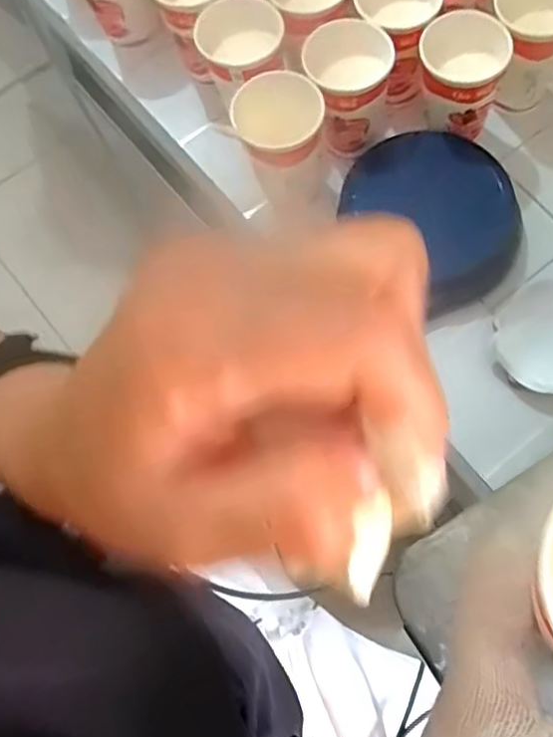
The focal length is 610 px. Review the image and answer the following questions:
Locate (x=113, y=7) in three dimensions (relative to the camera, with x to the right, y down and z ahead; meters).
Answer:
(-0.138, -0.312, 0.599)

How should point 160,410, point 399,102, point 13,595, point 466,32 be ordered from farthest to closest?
point 399,102 → point 466,32 → point 13,595 → point 160,410

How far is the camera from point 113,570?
255 millimetres

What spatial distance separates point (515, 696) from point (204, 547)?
0.116 metres

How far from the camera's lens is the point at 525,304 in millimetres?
453

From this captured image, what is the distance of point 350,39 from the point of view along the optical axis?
0.506 m

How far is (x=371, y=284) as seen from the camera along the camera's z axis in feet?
0.416

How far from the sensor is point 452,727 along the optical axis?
0.183 m

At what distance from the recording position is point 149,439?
138 millimetres

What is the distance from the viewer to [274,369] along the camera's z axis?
126mm

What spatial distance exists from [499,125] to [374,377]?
0.490m

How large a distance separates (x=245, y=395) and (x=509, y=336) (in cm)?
36.6

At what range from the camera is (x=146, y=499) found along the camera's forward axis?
0.144 metres

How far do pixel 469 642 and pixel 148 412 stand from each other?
0.131 metres

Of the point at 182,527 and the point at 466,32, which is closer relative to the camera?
the point at 182,527

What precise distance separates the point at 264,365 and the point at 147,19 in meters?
0.586

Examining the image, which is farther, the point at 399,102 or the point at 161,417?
the point at 399,102

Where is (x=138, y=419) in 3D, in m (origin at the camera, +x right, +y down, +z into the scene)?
(-0.029, 0.012, 0.137)

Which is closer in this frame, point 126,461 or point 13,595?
point 126,461

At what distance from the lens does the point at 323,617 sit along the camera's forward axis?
1.849ft

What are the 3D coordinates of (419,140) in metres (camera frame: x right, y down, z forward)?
(0.121, -0.186, 0.519)

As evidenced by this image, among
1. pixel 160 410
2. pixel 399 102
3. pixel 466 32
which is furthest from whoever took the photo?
pixel 399 102
